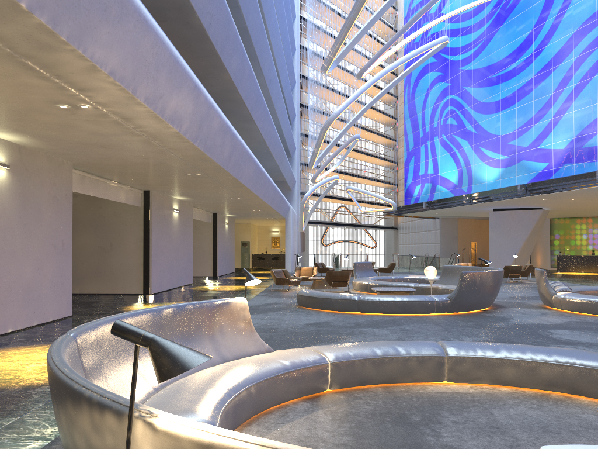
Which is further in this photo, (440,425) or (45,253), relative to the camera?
(45,253)

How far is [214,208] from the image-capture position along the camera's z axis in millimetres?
25004

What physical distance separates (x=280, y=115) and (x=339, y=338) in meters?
21.3

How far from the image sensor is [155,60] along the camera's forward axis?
22.0 feet

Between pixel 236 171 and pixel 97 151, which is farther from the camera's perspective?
pixel 236 171

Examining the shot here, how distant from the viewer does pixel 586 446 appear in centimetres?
238

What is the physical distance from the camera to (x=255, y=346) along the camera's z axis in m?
5.48

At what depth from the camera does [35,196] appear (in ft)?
33.2

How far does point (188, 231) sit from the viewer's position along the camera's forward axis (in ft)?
71.1

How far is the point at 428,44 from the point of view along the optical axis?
2643 centimetres

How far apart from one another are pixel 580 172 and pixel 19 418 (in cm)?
2576

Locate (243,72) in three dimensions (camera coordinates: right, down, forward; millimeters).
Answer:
(-1538, -4715, 14421)

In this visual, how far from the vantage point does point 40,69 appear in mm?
5635

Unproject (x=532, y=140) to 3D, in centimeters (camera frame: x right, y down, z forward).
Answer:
(1245, -540, 2756)

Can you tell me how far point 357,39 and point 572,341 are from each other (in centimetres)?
1608

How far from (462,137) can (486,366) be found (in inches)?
1216

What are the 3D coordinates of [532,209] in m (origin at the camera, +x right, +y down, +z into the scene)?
(14.78, -2.06, 32.79)

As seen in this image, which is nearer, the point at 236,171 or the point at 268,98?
the point at 236,171

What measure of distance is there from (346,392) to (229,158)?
8377 mm

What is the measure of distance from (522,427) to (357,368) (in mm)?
1694

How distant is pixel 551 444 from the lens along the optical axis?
4010mm

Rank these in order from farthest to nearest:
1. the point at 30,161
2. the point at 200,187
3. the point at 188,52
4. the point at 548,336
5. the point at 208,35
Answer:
the point at 200,187, the point at 188,52, the point at 208,35, the point at 30,161, the point at 548,336

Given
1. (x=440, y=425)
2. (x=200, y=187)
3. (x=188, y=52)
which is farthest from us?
(x=200, y=187)
